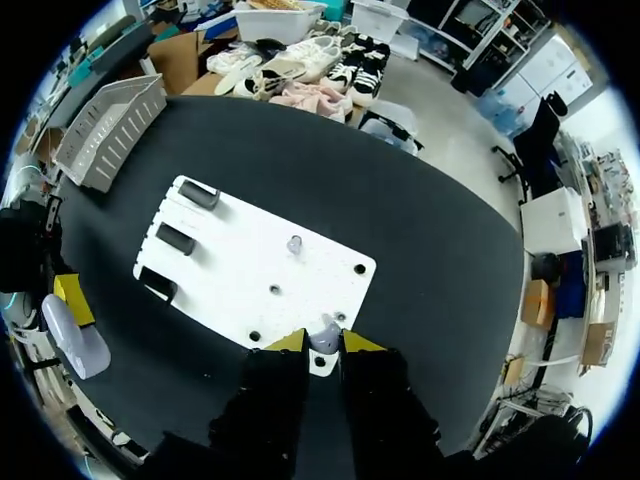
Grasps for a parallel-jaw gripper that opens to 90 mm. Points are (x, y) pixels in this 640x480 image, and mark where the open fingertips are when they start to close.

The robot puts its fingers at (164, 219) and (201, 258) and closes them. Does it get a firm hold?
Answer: Yes

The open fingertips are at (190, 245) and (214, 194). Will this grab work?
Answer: No

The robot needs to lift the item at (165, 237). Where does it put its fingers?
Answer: [[172, 255], [187, 224]]

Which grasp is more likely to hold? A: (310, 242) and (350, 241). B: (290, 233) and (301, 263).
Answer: B

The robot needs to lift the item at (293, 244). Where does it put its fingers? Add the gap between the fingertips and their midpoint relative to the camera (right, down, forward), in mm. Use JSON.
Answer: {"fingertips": [[277, 248], [308, 248]], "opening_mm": 35, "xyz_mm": [-35, -3, 234]}

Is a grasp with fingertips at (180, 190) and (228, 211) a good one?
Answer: Yes

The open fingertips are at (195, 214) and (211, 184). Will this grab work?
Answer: Yes

